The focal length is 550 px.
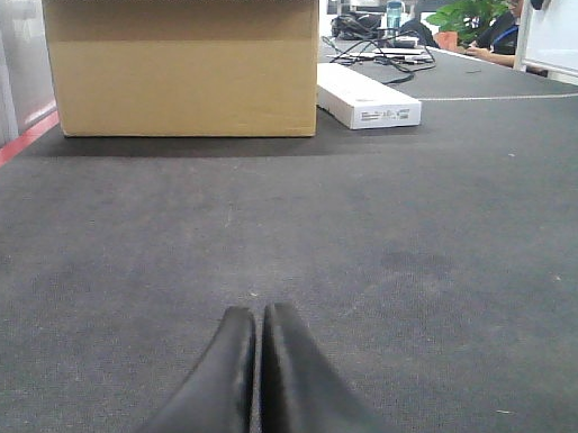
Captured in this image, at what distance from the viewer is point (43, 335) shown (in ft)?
1.395

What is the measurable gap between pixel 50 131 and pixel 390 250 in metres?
0.734

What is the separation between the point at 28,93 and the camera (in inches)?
43.79

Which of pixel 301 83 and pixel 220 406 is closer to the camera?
pixel 220 406

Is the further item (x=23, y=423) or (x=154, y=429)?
(x=23, y=423)

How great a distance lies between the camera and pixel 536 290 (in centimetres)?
50.3

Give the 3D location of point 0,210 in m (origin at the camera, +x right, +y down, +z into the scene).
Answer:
(-0.346, -0.007, 0.657)

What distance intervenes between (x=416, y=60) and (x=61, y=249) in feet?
5.580

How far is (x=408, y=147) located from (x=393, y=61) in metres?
1.128

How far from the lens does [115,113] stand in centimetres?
95.6

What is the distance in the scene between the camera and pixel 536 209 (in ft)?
2.238

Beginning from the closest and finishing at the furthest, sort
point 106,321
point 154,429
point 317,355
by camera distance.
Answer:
point 154,429 < point 317,355 < point 106,321

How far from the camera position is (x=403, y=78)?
1.624 metres

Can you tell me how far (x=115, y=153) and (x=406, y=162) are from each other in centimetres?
46.2

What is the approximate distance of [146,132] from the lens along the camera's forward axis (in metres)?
0.973

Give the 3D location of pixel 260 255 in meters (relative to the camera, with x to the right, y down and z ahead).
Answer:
(-0.029, 0.039, 0.558)

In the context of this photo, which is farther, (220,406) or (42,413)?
(42,413)

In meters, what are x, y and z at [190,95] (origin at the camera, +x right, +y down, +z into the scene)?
(-0.170, -0.210, 0.949)

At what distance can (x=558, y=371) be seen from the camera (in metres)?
0.401

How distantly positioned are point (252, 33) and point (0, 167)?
444 mm

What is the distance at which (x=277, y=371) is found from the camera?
0.095 metres

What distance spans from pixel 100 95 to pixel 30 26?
350mm

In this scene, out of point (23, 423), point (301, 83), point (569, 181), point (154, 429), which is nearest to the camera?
point (154, 429)
